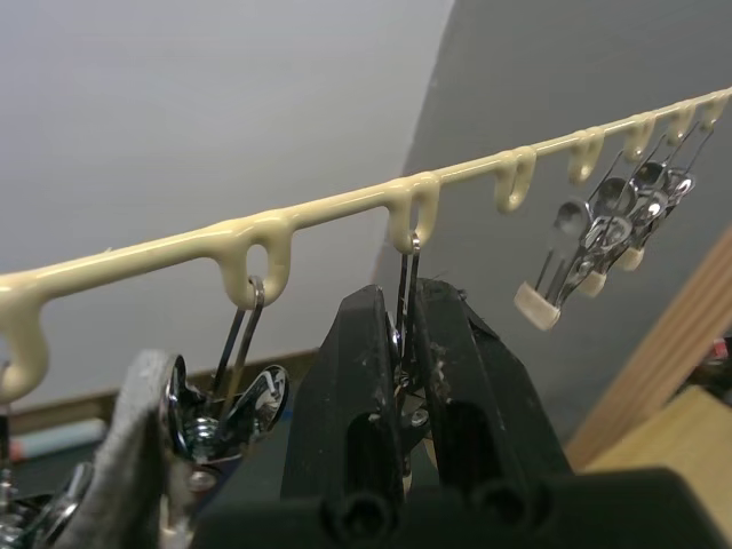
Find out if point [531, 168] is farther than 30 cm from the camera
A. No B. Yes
A. No
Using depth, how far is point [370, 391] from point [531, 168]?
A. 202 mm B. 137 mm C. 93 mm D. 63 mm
C. 93 mm
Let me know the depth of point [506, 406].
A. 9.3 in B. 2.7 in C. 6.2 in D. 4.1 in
B. 2.7 in
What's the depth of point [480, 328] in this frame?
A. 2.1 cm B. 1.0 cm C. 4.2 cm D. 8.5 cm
D. 8.5 cm
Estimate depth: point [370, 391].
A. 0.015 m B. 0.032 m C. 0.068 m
C. 0.068 m
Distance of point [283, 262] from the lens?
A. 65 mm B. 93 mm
B. 93 mm
